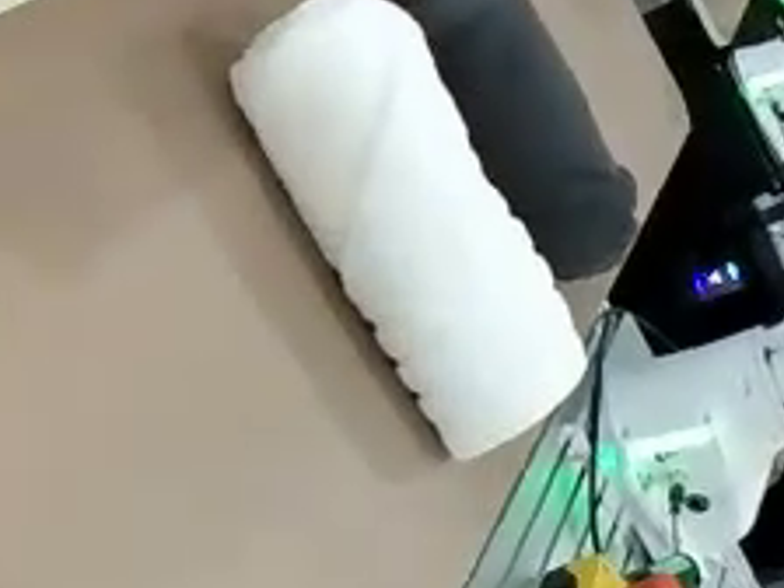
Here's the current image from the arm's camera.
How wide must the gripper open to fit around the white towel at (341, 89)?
Around 7.6 cm across.
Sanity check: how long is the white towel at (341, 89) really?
Probably 20.7 cm.
